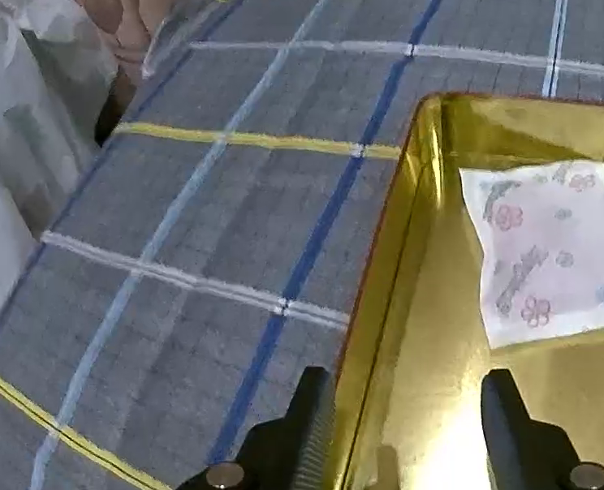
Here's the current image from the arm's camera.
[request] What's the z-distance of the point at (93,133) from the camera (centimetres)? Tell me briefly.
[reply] About 83.3 cm from the camera.
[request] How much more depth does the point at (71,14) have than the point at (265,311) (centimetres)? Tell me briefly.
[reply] Looks like 39.3 cm.
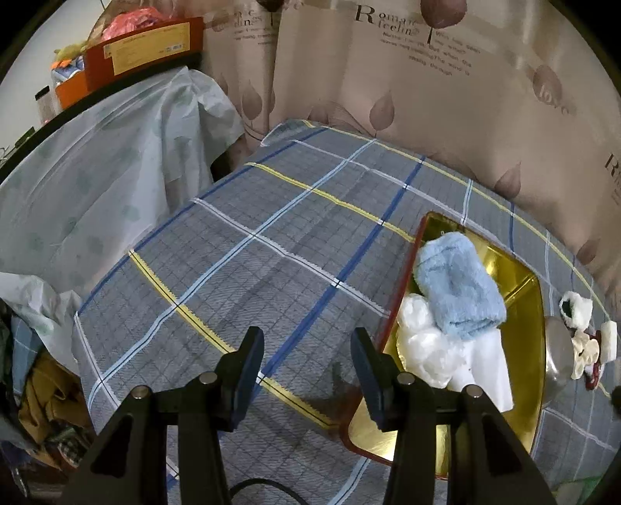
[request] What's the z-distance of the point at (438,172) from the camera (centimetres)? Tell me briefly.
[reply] About 36.7 cm from the camera.
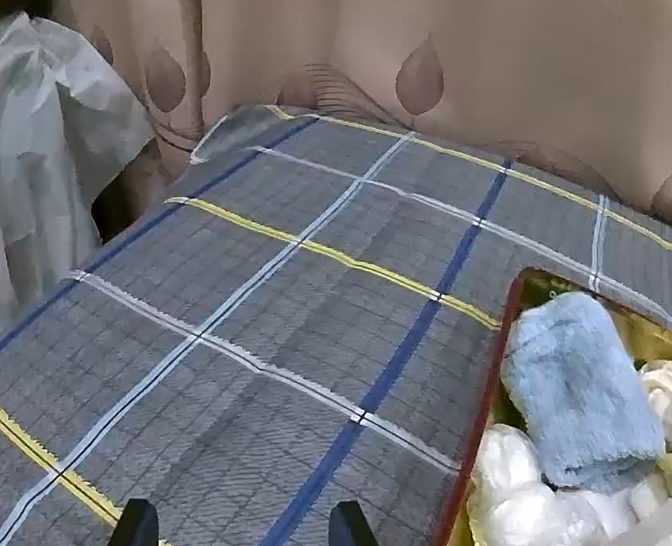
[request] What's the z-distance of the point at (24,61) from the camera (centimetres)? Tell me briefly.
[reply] About 55.1 cm from the camera.
